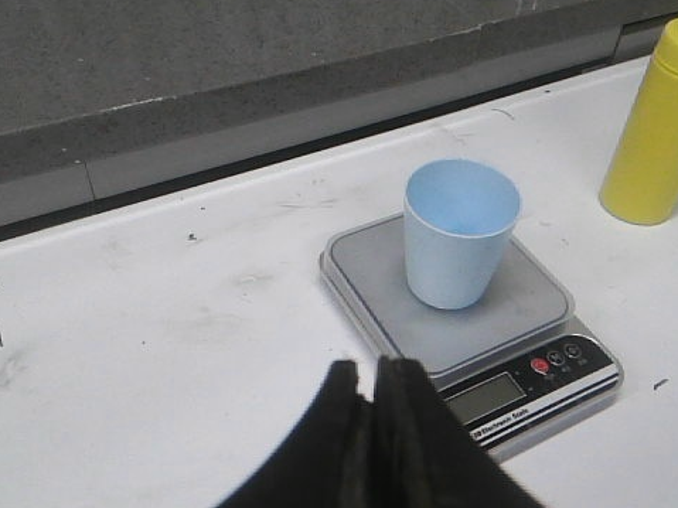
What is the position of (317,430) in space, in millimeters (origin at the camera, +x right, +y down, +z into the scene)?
(-3, 23, 90)

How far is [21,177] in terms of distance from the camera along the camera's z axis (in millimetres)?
544

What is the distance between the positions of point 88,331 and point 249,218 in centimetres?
15.8

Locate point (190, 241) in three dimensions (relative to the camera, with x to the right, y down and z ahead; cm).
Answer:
(-12.0, -1.0, 56.9)

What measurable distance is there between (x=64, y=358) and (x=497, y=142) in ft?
1.402

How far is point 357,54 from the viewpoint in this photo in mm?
600

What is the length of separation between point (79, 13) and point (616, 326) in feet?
1.632

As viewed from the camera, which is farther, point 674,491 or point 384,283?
point 384,283

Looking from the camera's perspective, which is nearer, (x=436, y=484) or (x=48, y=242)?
(x=436, y=484)

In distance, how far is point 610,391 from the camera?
454 mm

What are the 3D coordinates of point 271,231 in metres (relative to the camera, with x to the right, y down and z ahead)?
(-0.056, -0.019, 0.579)

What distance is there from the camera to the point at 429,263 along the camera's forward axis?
17.30 inches

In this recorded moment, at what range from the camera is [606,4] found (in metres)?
0.697

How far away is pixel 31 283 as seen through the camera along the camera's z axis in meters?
0.533

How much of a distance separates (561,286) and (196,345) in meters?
0.264

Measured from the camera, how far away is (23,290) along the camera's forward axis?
52.8cm

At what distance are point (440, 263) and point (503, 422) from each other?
0.349 feet

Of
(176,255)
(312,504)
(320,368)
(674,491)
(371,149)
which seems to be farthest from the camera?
(371,149)

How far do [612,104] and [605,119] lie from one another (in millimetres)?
34

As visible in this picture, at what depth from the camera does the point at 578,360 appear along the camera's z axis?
464 mm

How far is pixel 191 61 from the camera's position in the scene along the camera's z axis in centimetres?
58.4

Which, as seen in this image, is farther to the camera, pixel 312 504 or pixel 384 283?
pixel 384 283

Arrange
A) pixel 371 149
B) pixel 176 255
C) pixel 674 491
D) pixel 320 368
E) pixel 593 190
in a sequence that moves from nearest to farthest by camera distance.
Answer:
pixel 674 491, pixel 320 368, pixel 176 255, pixel 593 190, pixel 371 149
